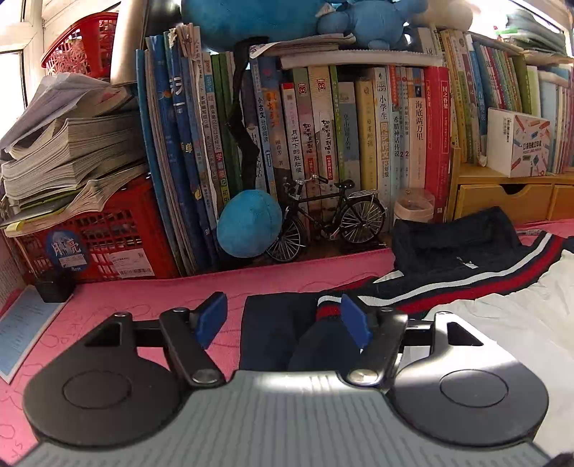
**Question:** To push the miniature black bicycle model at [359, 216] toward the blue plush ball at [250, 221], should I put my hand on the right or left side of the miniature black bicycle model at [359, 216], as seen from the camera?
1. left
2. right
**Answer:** 2

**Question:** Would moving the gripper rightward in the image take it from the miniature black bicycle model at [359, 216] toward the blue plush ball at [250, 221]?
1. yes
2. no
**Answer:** 2

